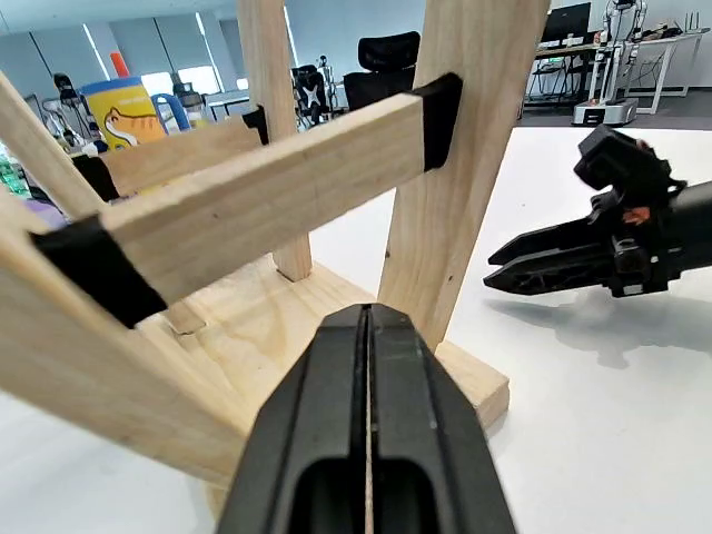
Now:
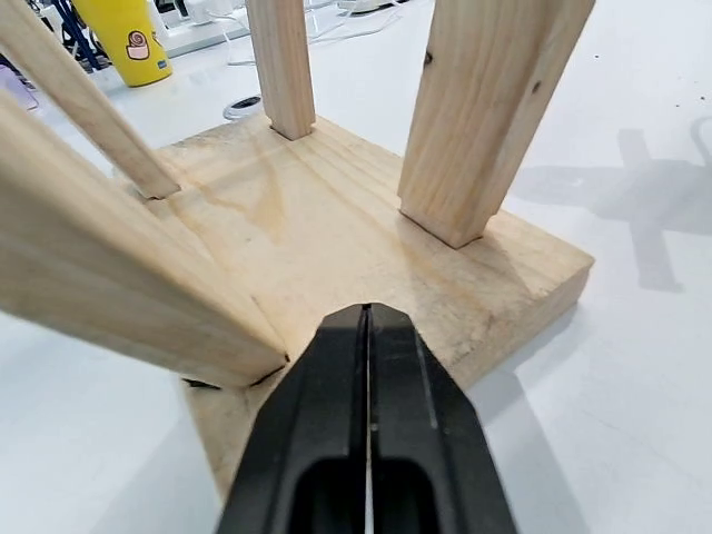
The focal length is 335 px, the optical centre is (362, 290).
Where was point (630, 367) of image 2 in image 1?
[543, 466]
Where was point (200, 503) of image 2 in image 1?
out of view
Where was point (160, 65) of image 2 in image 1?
hidden
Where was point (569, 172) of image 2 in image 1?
[505, 299]
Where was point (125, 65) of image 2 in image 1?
hidden
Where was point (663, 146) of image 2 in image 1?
hidden
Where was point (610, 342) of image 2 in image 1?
[529, 445]
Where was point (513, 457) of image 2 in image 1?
out of view
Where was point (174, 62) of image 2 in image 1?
hidden
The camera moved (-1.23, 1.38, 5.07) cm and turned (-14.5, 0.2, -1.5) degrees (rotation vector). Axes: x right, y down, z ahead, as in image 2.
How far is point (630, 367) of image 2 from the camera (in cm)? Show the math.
Same point in image 1: (543, 466)
Lens distortion: small
Corrected for the turn = (543, 466) rotated by (14.5, -0.2, 1.5) degrees = (522, 373)
Shift in x = 522 - 630 = -108 px
Pixels from centre = 522 - 362 = 160 px
Depth = (focal length × move right - pixels from centre × move ahead) / shift = (335 × (-1.23) - 160 × 5.07) / (-108) = (-412.05 - 811.2) / (-108) = -1223.25 / (-108) = 11.3 cm
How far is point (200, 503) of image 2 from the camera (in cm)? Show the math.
Same point in image 1: out of view, so can't triangulate
Depth by eye ≈ 10.4 cm
